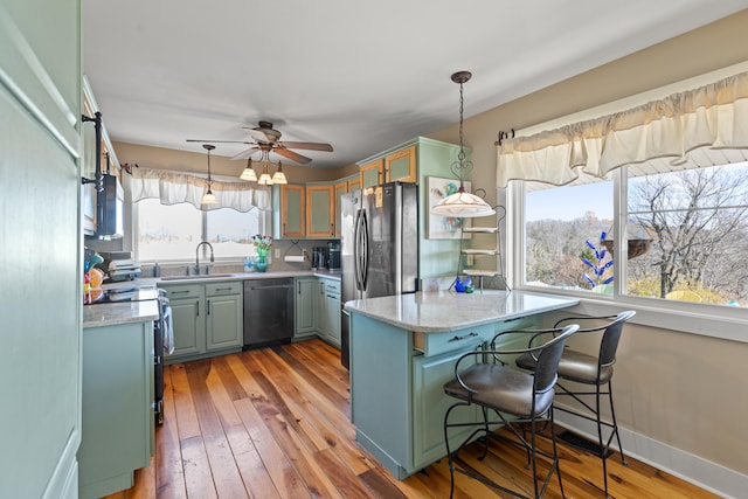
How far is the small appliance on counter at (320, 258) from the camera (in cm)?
503.1
